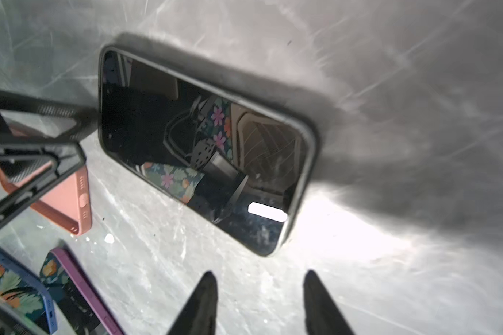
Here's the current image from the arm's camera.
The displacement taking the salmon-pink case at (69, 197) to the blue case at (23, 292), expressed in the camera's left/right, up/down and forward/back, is 13.3 cm left, 13.8 cm down and 9.4 cm forward.
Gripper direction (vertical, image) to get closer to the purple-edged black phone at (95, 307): down.
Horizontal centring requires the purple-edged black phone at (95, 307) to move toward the right.
